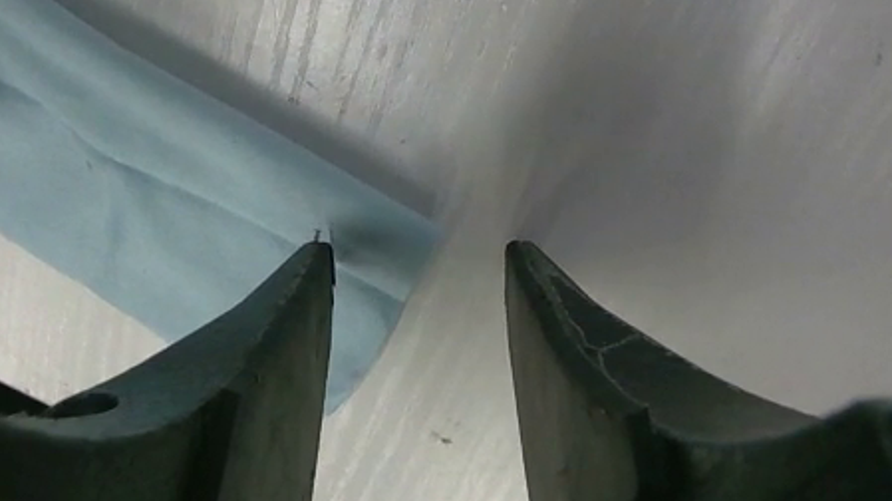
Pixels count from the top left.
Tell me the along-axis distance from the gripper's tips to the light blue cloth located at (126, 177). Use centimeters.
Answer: 2.3 cm in the pointing direction.
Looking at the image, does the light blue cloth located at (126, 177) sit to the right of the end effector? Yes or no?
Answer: no
